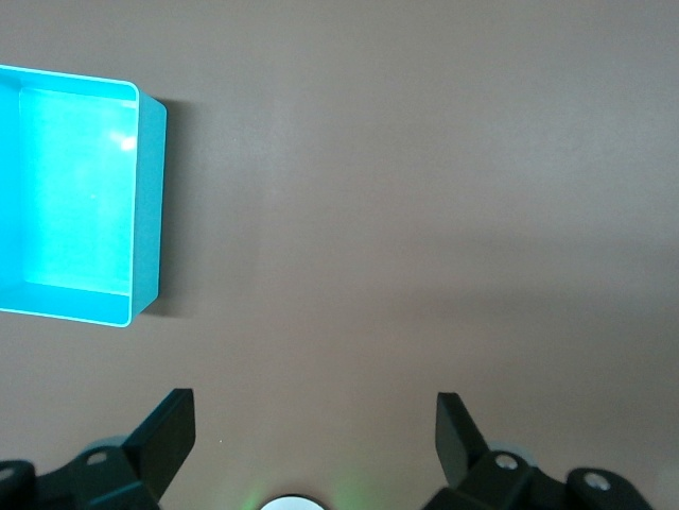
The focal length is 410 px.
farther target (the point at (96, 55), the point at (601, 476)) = the point at (96, 55)
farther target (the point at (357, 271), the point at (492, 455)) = the point at (357, 271)
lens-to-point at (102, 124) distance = 24.0 inches
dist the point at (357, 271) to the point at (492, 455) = 21.1 inches
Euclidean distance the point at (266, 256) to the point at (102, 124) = 12.3 inches
